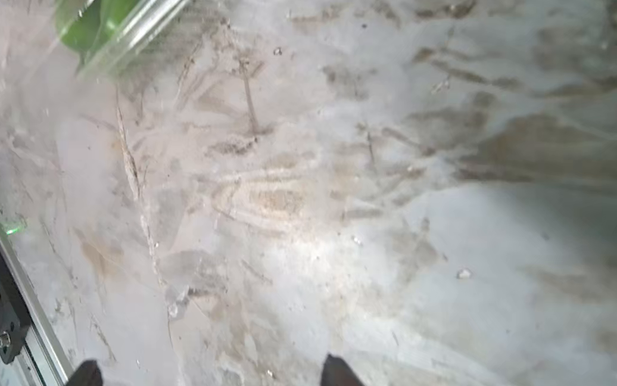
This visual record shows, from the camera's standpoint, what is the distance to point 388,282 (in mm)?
164

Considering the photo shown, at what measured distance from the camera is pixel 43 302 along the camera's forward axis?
298 mm

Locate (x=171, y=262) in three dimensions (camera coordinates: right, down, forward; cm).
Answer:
(-7.7, 3.6, 21.6)

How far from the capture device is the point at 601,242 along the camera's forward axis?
135 mm

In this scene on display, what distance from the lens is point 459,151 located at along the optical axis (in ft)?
0.48

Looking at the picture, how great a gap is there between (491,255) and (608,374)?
0.04 metres

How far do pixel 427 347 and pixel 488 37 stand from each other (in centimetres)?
10.0

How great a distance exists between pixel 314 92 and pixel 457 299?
3.33 inches

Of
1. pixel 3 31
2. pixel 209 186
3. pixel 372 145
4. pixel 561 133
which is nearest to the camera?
pixel 561 133

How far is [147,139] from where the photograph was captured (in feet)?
0.69

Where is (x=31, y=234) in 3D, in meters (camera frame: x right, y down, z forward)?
(-0.226, 0.034, 0.291)

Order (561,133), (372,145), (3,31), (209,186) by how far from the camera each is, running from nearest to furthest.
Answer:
1. (561,133)
2. (372,145)
3. (209,186)
4. (3,31)

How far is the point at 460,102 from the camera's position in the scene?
14.3cm

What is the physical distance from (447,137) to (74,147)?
0.741 feet

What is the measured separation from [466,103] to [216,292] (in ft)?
0.45

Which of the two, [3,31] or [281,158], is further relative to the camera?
[3,31]

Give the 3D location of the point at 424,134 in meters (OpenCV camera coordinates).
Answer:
(0.037, -0.019, 0.149)

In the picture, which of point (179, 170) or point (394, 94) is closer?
point (394, 94)

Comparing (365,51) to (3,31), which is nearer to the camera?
(365,51)

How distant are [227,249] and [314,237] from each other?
0.159 ft

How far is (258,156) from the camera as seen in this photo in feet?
0.59

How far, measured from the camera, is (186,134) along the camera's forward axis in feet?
0.65

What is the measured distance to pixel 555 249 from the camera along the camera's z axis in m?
0.14
